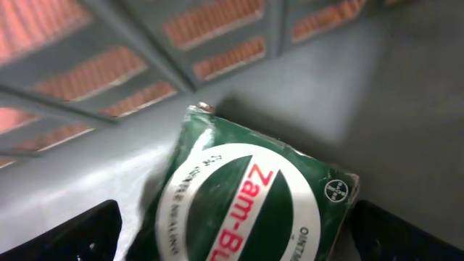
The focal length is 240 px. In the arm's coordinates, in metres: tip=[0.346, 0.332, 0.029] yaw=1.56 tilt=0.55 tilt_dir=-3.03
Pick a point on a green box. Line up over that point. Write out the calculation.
Green box: at (246, 196)
Going straight down, the gripper lands at: (231, 214)
Offset right in the image: about 0.006 m
Offset up in the image: about 0.010 m
Image right, in the arm's axes = (cos(yaw), sin(yaw)) = (cos(1.56), sin(1.56)) = (0.011, 1.000)
Image up, in the arm's axes = (-sin(yaw), cos(yaw)) = (-1.000, 0.011)
Move = offset right * image right + offset up * image up = 0.006 * (0.011, 1.000) + 0.010 * (-1.000, 0.011) = (-0.010, 0.006) m
New position = tip + move = (0.346, 0.332) + (-0.010, 0.006) = (0.336, 0.338) m
Length of the move = sqrt((-0.010)^2 + 0.006^2) = 0.012 m
Lined up before moving (within 0.02 m)? 0.012 < 0.02, so yes
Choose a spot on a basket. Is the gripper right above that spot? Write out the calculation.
Basket: at (145, 43)
Going straight down, the gripper lands at: (231, 214)
Offset right in the image: about -0.019 m
Offset up in the image: about 0.052 m
Image right, in the arm's axes = (cos(yaw), sin(yaw)) = (cos(1.56), sin(1.56)) = (0.011, 1.000)
Image up, in the arm's axes = (-sin(yaw), cos(yaw)) = (-1.000, 0.011)
Move = offset right * image right + offset up * image up = -0.019 * (0.011, 1.000) + 0.052 * (-1.000, 0.011) = (-0.052, -0.018) m
New position = tip + move = (0.346, 0.332) + (-0.052, -0.018) = (0.294, 0.314) m
Length of the move = sqrt((-0.052)^2 + (-0.018)^2) = 0.055 m
Lined up (within 0.02 m)? 0.055 >= 0.02, so no
